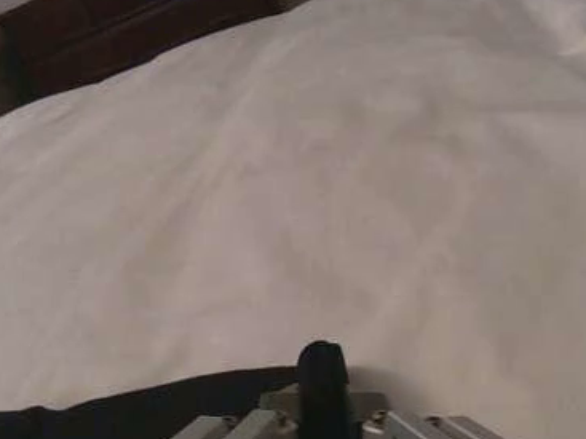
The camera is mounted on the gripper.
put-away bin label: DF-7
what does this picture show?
it's a close view of a big pale, slightly wrinkled cloth, with part of a black and silver gripper at the bottom and something dark brown in the top left corner.
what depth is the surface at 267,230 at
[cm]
approximately 35.6 cm
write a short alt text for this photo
a gripper held over a wide, softly wrinkled sheet of fabric.
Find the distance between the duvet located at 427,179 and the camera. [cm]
approximately 34.1 cm
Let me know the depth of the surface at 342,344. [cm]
approximately 25.4 cm
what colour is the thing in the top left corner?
dark reddish brown
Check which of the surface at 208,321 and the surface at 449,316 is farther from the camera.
the surface at 208,321
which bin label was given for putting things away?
the bin label given is DF-7.
